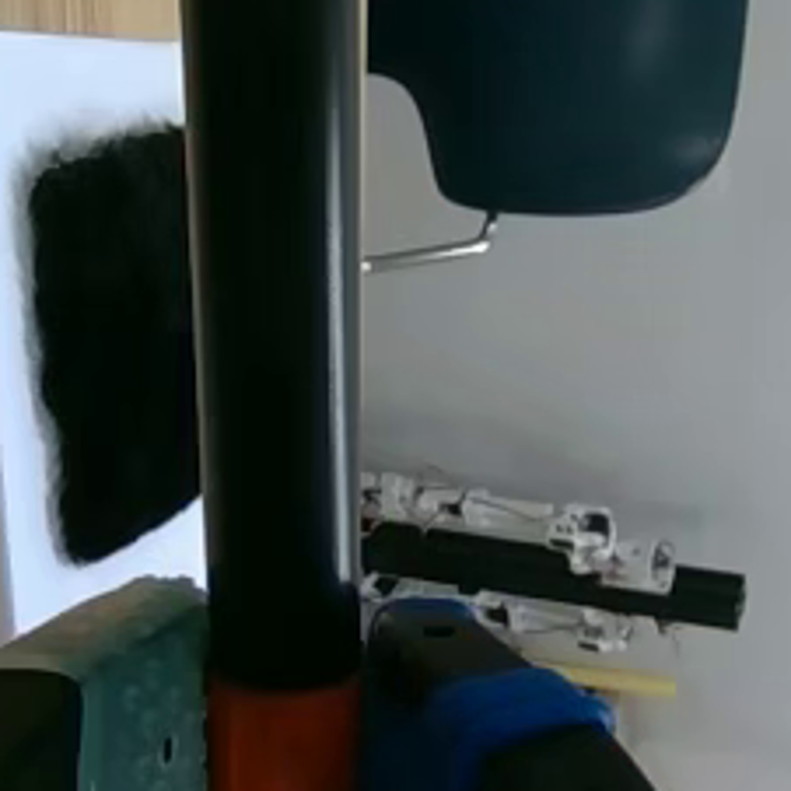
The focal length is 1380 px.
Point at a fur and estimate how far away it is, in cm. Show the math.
Location: (110, 348)
Edges: (100, 136), (119, 549)
Apparent span = sqrt((119 - 100)^2 + (549 - 136)^2) = 413 px
True span ≈ 9.6 cm
Distance from the camera = focal length * true span / apparent span = 1380 * 9.6 / 413 = 32.1 cm
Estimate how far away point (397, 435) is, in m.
2.159
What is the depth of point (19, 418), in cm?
30.3
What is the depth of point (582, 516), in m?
1.852
